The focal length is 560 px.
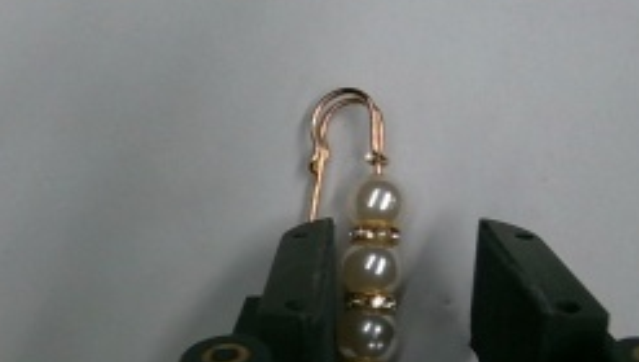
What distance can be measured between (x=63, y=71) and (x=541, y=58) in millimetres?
106

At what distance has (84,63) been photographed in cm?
12.5

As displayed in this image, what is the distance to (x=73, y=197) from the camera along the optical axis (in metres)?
0.119

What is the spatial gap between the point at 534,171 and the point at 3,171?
0.370ft

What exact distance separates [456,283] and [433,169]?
0.083 ft

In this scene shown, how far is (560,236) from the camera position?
4.76 inches

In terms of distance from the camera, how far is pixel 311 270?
8.0 cm

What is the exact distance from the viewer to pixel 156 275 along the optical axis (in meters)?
0.117

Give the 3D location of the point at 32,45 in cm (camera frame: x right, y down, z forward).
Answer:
(-6.0, -2.8, 12.5)

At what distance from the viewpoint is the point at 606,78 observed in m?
0.129

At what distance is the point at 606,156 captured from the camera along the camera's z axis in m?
0.125

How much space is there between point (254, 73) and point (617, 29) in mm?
86

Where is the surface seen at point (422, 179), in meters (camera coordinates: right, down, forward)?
(0.023, 0.000, 0.123)

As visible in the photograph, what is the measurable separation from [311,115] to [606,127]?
0.223ft

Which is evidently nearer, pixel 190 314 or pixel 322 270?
pixel 322 270

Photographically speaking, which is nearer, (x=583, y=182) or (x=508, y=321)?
(x=508, y=321)

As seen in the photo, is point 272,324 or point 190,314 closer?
point 272,324

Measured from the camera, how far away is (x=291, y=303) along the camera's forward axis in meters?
0.072

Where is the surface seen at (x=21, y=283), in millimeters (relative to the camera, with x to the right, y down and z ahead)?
(-60, 21, 115)

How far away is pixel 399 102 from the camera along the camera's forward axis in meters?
0.126

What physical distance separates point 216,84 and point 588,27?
0.087 meters
